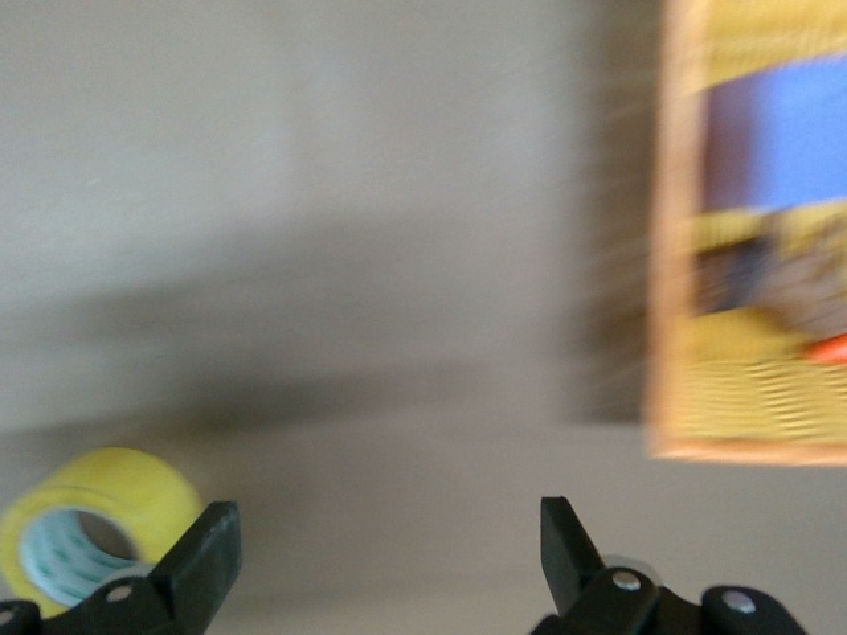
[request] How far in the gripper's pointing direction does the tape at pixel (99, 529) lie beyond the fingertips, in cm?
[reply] 16.1 centimeters.
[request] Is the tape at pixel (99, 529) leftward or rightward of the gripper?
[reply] Left.
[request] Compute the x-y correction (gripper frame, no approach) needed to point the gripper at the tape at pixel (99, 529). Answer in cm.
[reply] Left: 20.2 centimeters, then down: 9.8 centimeters.
